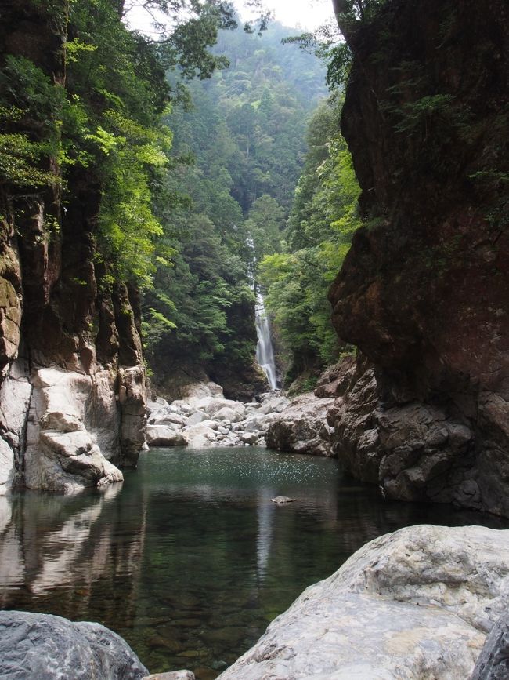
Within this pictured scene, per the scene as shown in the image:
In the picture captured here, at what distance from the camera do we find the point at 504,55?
33.6 ft

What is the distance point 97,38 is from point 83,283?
8.17 m

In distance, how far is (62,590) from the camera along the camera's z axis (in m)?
5.84

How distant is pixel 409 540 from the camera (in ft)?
12.0

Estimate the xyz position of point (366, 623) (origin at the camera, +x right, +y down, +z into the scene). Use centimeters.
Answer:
(64, 162, 296)

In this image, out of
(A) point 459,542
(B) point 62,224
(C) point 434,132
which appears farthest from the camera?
(B) point 62,224

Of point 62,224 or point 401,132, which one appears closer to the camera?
point 401,132

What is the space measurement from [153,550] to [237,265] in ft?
139

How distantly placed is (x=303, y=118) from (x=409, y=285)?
239ft

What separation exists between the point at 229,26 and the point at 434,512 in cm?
2132

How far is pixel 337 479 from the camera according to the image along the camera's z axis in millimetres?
15391

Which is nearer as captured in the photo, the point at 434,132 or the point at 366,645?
the point at 366,645

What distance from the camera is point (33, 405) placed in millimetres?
13641

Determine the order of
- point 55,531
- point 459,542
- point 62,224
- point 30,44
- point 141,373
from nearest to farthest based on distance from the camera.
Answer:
point 459,542 < point 55,531 < point 30,44 < point 62,224 < point 141,373

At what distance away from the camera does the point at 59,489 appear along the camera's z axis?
41.7 feet

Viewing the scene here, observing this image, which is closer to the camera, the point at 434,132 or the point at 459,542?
the point at 459,542

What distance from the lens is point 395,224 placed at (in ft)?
41.3

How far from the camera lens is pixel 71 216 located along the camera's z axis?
1642 centimetres

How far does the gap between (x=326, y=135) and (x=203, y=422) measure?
77.7 ft

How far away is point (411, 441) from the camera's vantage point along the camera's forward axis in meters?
12.1

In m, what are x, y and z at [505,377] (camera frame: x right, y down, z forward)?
(4.79, 0.72, 9.88)

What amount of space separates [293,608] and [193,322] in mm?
39772

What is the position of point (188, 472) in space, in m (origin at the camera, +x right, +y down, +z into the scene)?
(-2.13, 4.26, 16.64)
